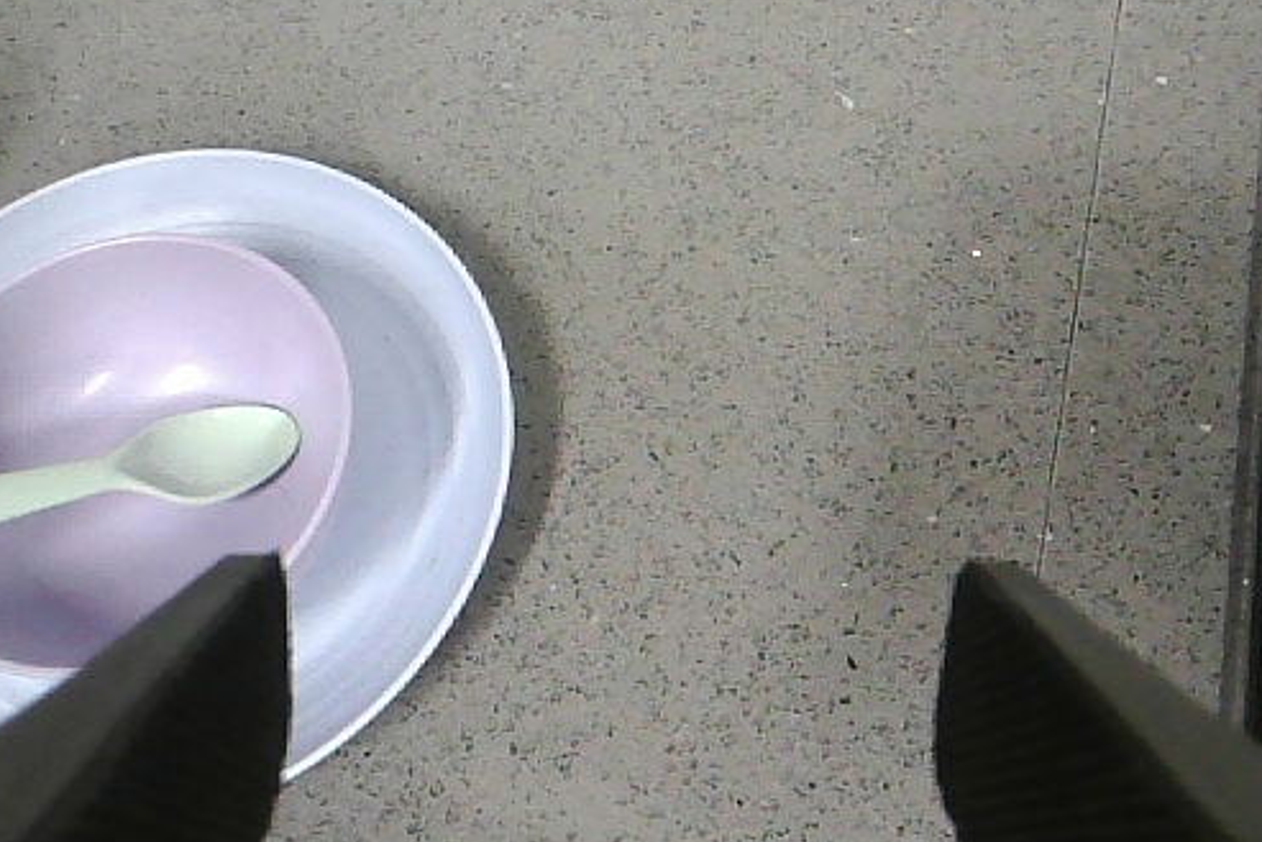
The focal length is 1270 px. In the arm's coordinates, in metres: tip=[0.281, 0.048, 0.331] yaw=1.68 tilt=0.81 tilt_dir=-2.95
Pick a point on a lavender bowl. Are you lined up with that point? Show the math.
Lavender bowl: at (124, 333)
Spot straight below the gripper: (691, 831)
Gap right in the picture ≈ -0.180 m
Gap up in the picture ≈ 0.147 m
Picture right, in the arm's axes = (cos(yaw), sin(yaw)) = (cos(1.68), sin(1.68)) = (-0.109, 0.994)
Picture up, in the arm's axes = (-sin(yaw), cos(yaw)) = (-0.994, -0.109)
Move = gap right · picture right + gap up · picture up = -0.180 · (-0.109, 0.994) + 0.147 · (-0.994, -0.109) = (-0.126, -0.195) m
New position = tip + move = (0.281, 0.048) + (-0.126, -0.195) = (0.155, -0.147) m
Length of the move = √((-0.126)² + (-0.195)²) = 0.232 m
Lined up (within 0.02 m)? 0.232 ≥ 0.02, so no
